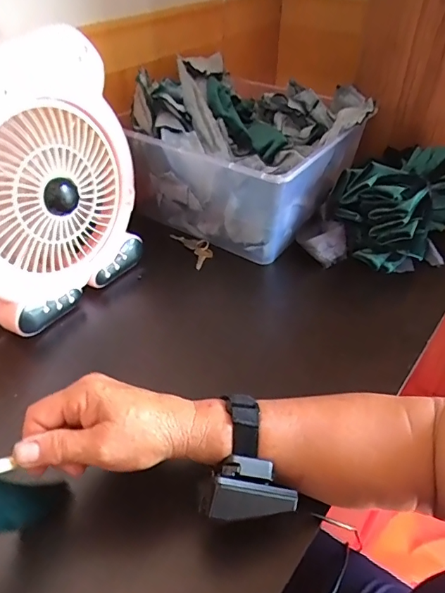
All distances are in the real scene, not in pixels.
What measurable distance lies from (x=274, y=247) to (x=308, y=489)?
13.40 inches

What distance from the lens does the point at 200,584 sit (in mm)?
349

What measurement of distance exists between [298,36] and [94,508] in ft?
2.753

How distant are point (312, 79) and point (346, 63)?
12.8 cm

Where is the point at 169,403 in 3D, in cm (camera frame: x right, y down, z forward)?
(-4.0, 8.1, 34.6)

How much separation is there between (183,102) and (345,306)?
0.345m

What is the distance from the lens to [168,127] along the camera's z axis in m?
0.599

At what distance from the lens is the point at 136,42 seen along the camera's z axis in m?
0.636

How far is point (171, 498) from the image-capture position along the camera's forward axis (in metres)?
0.375

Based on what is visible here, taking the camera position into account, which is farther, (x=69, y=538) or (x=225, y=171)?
(x=225, y=171)

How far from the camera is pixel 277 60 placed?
3.074 ft

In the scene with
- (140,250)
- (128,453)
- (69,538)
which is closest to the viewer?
(128,453)

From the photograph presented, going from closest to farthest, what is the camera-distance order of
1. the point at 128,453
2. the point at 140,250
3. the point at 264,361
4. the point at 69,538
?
1. the point at 128,453
2. the point at 69,538
3. the point at 264,361
4. the point at 140,250

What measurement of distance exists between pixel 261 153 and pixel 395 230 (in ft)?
0.689

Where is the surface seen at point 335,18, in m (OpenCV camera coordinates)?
(0.180, -0.442, 0.726)

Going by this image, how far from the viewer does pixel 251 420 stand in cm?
34.6

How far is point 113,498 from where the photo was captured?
372mm

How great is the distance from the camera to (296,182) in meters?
0.549

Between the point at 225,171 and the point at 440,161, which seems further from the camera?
the point at 440,161

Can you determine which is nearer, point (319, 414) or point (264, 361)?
point (319, 414)

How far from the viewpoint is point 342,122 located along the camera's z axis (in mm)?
589

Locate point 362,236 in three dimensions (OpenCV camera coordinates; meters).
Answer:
(0.191, -0.081, 0.619)

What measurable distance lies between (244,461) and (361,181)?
40.4 cm
